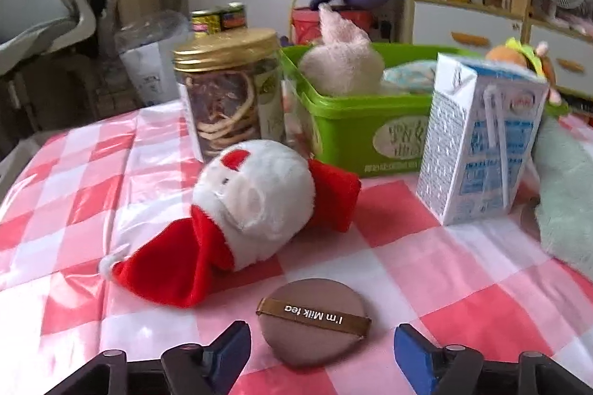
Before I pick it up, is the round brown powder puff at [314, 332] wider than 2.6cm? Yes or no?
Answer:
yes
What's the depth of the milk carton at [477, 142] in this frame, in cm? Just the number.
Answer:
18.9
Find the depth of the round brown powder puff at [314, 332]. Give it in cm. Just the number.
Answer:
16.4
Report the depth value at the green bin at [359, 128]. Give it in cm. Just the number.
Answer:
23.8
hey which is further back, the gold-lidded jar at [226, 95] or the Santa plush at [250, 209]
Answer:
gold-lidded jar
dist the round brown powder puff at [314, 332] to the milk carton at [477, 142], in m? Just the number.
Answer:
0.141
